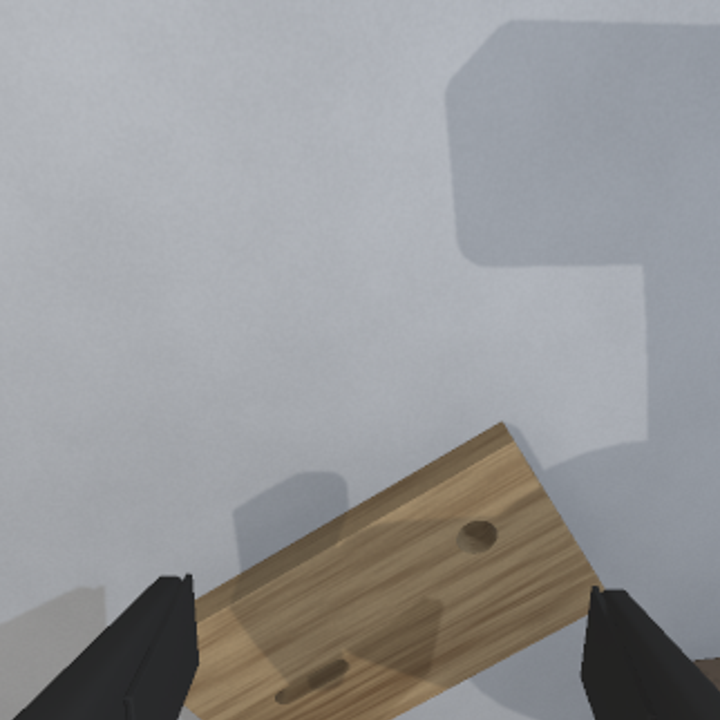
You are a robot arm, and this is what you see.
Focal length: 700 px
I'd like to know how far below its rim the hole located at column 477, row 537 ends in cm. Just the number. 0.6
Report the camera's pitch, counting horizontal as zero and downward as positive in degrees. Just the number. 64
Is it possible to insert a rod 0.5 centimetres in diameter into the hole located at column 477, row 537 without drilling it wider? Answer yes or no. yes
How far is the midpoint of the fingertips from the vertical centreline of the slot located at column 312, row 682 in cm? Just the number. 4.1
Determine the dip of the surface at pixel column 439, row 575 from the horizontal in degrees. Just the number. 0
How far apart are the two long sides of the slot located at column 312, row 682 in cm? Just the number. 0.5
